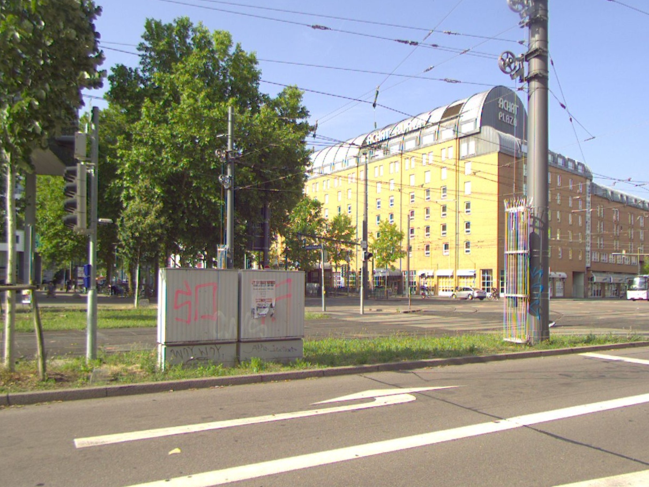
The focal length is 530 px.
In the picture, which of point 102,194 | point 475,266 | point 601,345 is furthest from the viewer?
point 475,266

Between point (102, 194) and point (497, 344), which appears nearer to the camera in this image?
point (497, 344)

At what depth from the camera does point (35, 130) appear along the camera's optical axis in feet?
21.2

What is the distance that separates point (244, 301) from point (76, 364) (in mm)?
2653

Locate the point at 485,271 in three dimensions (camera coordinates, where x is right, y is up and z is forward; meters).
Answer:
(22.64, -3.91, 75.07)

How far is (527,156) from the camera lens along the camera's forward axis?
11.9 m

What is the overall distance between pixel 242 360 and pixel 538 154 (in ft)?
25.9

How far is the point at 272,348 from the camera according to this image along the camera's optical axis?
27.8ft

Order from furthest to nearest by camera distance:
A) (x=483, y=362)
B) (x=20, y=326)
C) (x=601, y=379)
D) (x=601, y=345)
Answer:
(x=20, y=326), (x=601, y=345), (x=483, y=362), (x=601, y=379)

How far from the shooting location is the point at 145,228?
30.3 m

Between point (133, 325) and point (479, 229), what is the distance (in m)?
64.7

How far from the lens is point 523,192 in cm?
1132

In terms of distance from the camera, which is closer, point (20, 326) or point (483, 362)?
point (483, 362)

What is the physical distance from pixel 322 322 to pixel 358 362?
10.5 metres

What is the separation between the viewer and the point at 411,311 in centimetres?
2562

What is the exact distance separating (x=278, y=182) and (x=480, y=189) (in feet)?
135

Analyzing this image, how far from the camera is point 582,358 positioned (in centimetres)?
955

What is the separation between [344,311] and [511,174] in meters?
59.4

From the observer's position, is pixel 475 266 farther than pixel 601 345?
Yes

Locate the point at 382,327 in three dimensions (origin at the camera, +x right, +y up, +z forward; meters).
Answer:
(1.85, -2.60, 16.77)

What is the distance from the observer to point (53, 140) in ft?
30.7

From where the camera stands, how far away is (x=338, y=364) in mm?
7892

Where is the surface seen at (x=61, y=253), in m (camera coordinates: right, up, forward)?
(-34.67, -1.35, 68.62)
